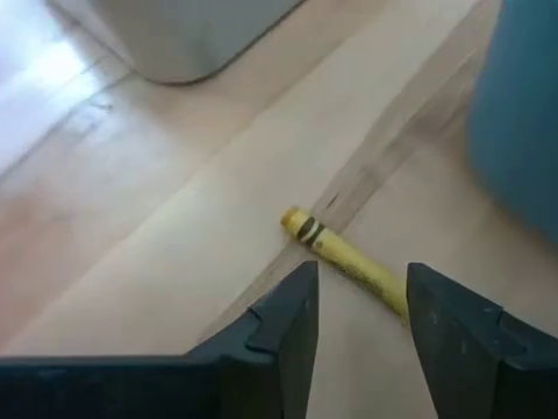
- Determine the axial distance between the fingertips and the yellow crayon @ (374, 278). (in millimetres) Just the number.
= 12
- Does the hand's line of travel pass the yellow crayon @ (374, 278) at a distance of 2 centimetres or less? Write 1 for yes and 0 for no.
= 1
